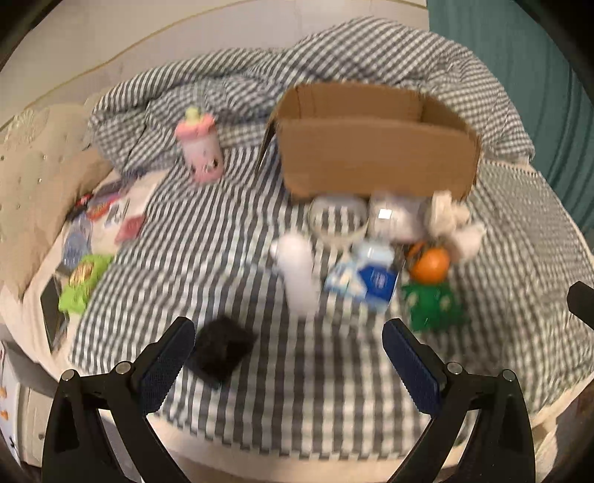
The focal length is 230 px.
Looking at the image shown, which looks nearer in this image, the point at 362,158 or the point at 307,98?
the point at 362,158

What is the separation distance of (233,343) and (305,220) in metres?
0.200

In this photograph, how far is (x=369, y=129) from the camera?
0.729ft

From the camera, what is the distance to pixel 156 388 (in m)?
0.063

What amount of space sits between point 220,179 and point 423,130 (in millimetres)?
374

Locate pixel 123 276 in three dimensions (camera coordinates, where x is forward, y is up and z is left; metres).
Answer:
(0.297, -0.034, 0.273)

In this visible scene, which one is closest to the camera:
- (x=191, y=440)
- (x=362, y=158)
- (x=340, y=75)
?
(x=191, y=440)

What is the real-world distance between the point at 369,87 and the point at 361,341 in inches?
17.63

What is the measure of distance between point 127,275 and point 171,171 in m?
0.296

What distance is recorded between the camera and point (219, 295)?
0.267 metres

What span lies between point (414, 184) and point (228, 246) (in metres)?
0.270

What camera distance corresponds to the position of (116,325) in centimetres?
24.6

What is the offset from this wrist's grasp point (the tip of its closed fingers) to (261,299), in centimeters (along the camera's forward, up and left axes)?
(12.8, -1.6, 3.5)

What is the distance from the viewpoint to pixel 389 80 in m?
0.346

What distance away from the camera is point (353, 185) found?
0.280 meters

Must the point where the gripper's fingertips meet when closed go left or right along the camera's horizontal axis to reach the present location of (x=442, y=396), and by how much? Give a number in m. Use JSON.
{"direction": "right", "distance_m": 0.051}

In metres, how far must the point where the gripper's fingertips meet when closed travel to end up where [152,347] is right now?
0.079

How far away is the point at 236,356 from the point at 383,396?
148 mm

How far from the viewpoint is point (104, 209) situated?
42.7 cm

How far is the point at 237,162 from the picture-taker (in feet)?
1.528

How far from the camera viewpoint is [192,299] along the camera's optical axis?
0.874 feet

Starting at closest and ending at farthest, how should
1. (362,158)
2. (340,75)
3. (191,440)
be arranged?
(191,440), (362,158), (340,75)

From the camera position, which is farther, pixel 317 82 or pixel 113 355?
pixel 317 82

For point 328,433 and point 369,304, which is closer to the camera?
point 328,433

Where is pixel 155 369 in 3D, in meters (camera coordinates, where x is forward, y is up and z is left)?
(0.066, -0.042, 0.050)

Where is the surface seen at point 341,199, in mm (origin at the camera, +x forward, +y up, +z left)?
(305, 77, -68)

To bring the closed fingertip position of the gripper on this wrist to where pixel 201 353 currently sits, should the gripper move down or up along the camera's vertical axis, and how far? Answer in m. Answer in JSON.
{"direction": "down", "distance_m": 0.057}
